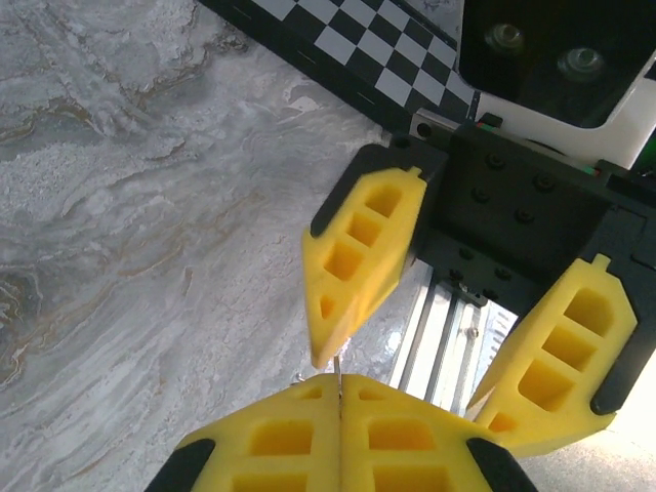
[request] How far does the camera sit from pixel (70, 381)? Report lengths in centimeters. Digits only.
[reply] 26.6
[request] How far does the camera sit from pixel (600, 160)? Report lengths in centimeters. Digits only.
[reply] 13.2
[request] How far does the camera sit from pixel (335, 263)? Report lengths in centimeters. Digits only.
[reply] 12.6
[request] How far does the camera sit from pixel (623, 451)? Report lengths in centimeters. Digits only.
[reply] 45.5
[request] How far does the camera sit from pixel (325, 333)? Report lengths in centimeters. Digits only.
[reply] 11.3
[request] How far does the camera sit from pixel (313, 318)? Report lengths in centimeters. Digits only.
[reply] 11.5
